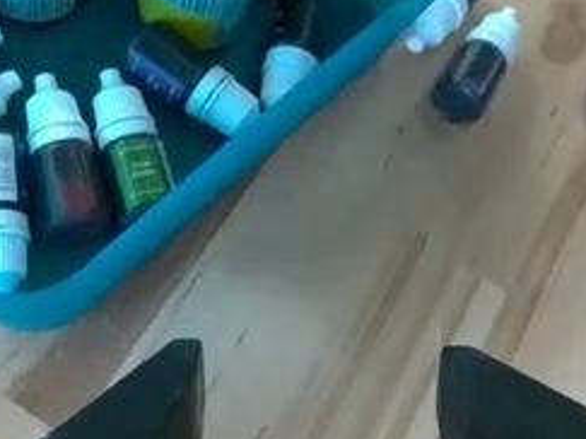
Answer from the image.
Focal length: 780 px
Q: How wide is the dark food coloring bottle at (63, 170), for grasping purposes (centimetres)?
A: 2
